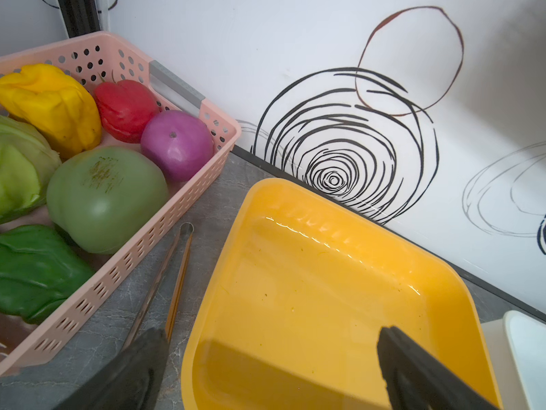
The distance from the camera to point 387,53 is 287 mm.
The distance from the camera to point 34,162 is 193 mm.
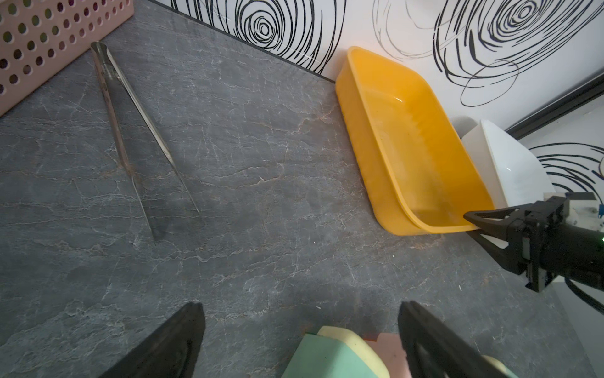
The distance from the camera to point 440,309 is 321 mm.
The distance from the camera to point 160,100 is 273 mm.
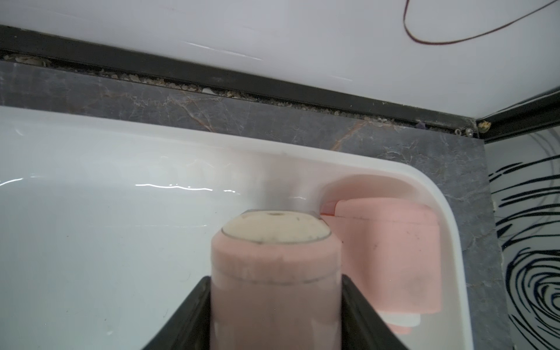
The distance from the camera to point 486,297 is 228 mm.
The distance from the camera to point 307,122 is 209 mm.
